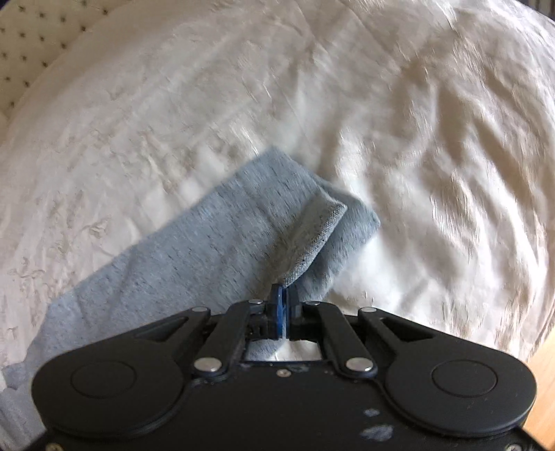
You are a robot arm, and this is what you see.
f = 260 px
By how much does the camera's distance to point (211, 76) exceed its distance to point (406, 119)? (in cm)
Answer: 9.0 cm
Report the depth value at the white bedspread at pixel (347, 103). (in cm)
Answer: 23.1 cm
Tell me the distance from the viewpoint to the pants at pixel (194, 250). (in cm)
Answer: 21.5 cm
